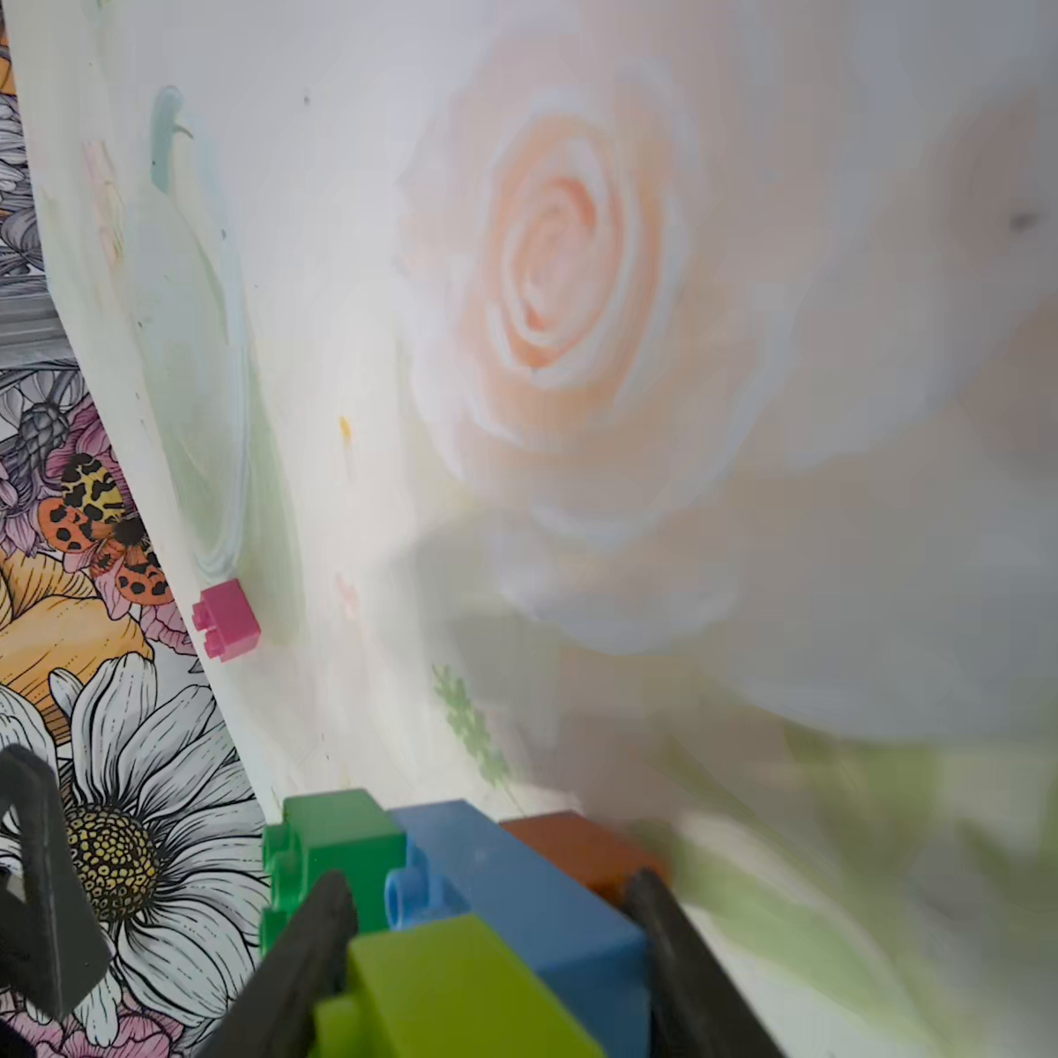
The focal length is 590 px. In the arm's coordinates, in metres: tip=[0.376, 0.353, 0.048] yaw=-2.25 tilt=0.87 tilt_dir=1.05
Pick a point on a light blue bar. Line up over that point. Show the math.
Light blue bar: at (527, 889)
Spot straight below the gripper: (495, 886)
Gap right in the picture ≈ 0.007 m
Gap up in the picture ≈ 0.007 m
Picture right, in the arm's axes = (cos(yaw), sin(yaw)) = (cos(-2.25), sin(-2.25)) = (-0.628, -0.778)
Picture up, in the arm's axes = (-sin(yaw), cos(yaw)) = (0.778, -0.628)
Move = gap right × picture right + gap up × picture up = 0.007 × (-0.628, -0.778) + 0.007 × (0.778, -0.628) = (0.001, -0.010) m
Goal = tip + move = (0.376, 0.353) + (0.001, -0.010) = (0.377, 0.343) m
Length of the move = √(0.001² + (-0.010)²) = 0.010 m
Lined up before the move (within 0.02 m)? 0.010 < 0.02, so yes
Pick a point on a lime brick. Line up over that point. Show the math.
Lime brick: at (442, 991)
Spot straight below the gripper: (495, 886)
Gap right in the picture ≈ 0.014 m, ignoring height (the point only appears left of the landing spot because of the viewpoint)
Gap up in the picture ≈ 0.023 m, ignoring height (the point only appears below the landing spot because of the viewpoint)
Picture right, in the arm's axes = (cos(yaw), sin(yaw)) = (cos(-2.25), sin(-2.25)) = (-0.628, -0.778)
Picture up, in the arm's axes = (-sin(yaw), cos(yaw)) = (0.778, -0.628)
Move = gap right × picture right + gap up × picture up = 0.014 × (-0.628, -0.778) + 0.023 × (0.778, -0.628) = (0.009, -0.025) m
Goal = tip + move = (0.376, 0.353) + (0.009, -0.025) = (0.385, 0.328) m
Length of the move = √(0.009² + (-0.025)²) = 0.027 m
Lined up before the move (within 0.02 m)? 0.027 ≥ 0.02, so no
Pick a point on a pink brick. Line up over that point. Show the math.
Pink brick: at (223, 619)
Spot straight below the gripper: (495, 886)
Gap right in the picture ≈ -0.233 m
Gap up in the picture ≈ -0.103 m, ignoring height (the point only appears above the landing spot because of the viewpoint)
Picture right, in the arm's axes = (cos(yaw), sin(yaw)) = (cos(-2.25), sin(-2.25)) = (-0.628, -0.778)
Picture up, in the arm's axes = (-sin(yaw), cos(yaw)) = (0.778, -0.628)
Move = gap right × picture right + gap up × picture up = -0.233 × (-0.628, -0.778) + (-0.103) × (0.778, -0.628) = (0.066, 0.246) m
Goal = tip + move = (0.376, 0.353) + (0.066, 0.246) = (0.442, 0.599) m
Length of the move = √(0.066² + 0.246²) = 0.255 m
Lined up before the move (within 0.02 m)? 0.255 ≥ 0.02, so no
